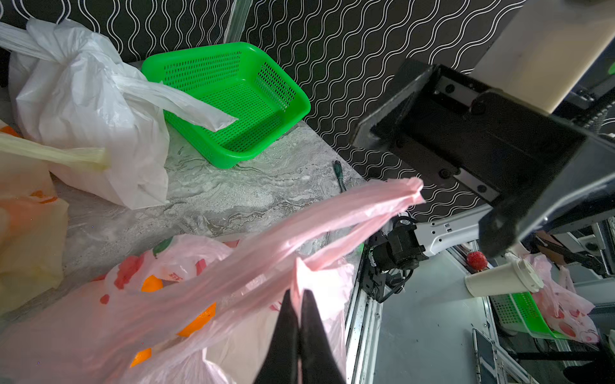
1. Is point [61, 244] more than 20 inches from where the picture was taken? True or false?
false
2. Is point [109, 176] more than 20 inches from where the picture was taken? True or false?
false
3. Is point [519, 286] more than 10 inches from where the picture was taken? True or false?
true
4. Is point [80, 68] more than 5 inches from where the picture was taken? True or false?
true
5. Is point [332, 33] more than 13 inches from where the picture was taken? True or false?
true
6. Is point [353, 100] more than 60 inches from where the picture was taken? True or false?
false
